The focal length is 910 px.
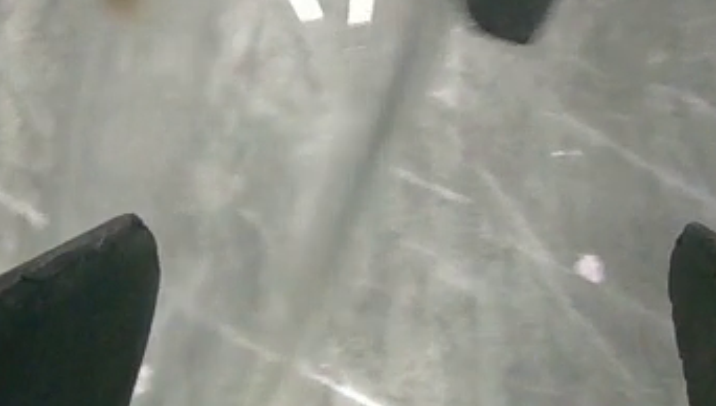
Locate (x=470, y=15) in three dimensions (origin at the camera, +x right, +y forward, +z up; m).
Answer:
(0.018, 0.142, 0.030)

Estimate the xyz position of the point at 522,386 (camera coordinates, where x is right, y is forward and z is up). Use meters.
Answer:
(0.056, 0.305, -0.061)

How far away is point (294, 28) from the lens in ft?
1.082

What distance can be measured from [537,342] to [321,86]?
117 mm

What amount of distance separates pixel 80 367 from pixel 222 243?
0.601 feet

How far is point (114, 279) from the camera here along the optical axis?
13.4cm

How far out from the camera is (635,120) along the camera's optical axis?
33.7 cm

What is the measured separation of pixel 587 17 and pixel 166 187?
172 mm

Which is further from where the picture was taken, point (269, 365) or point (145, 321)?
point (269, 365)

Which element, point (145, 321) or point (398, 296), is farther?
point (398, 296)

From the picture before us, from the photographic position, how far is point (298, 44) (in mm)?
328

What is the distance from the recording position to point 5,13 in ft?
1.045

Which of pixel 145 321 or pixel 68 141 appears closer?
pixel 145 321

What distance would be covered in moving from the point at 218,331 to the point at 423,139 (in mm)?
97

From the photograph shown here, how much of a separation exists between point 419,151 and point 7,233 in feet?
0.452

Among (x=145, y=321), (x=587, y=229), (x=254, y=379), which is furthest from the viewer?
(x=587, y=229)

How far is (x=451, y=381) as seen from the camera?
30.3cm

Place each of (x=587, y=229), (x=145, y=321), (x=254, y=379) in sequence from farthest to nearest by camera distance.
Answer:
(x=587, y=229), (x=254, y=379), (x=145, y=321)

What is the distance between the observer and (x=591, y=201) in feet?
1.069

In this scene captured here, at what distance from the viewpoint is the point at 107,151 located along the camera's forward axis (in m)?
0.310

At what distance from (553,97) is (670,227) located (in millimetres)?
65

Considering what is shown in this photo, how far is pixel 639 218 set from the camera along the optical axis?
1.071ft

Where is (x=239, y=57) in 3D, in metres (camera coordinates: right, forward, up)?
(-0.041, 0.324, 0.052)
